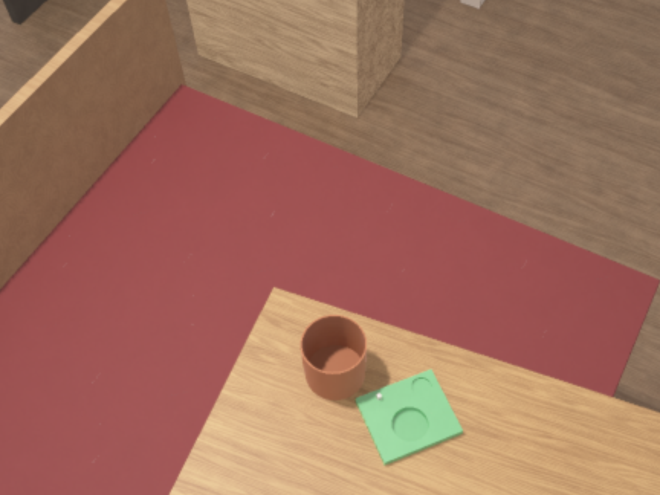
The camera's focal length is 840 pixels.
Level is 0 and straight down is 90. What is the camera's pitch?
56°
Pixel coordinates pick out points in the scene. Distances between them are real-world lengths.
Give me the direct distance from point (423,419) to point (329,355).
0.168 m
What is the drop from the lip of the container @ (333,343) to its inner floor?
0.084 m
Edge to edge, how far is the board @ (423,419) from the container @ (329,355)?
0.010 m
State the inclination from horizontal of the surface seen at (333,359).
0°
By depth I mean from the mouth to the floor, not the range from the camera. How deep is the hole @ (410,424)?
0.010 m
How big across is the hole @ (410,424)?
0.052 m
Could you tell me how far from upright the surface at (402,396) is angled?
90°
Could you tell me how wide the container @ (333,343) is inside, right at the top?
0.087 m
